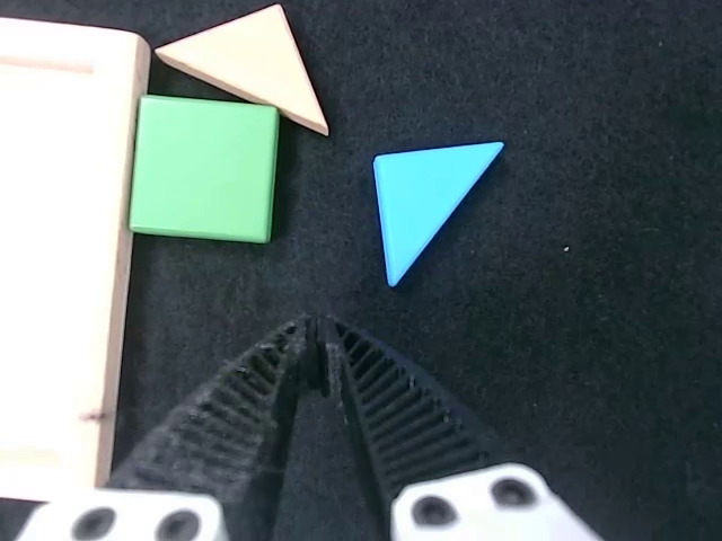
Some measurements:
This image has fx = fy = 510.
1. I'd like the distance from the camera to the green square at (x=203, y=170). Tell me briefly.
Somewhere near 13.5cm.
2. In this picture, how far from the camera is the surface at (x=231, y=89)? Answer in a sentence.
It's about 13.9cm away.
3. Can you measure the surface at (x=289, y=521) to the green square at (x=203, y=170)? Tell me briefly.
Around 9.8cm, point to point.
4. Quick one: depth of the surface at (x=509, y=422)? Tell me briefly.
Roughly 14.3cm from the viewpoint.
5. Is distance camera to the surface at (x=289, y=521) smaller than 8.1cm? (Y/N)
N
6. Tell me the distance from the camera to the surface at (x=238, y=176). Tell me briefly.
13.5cm or so.
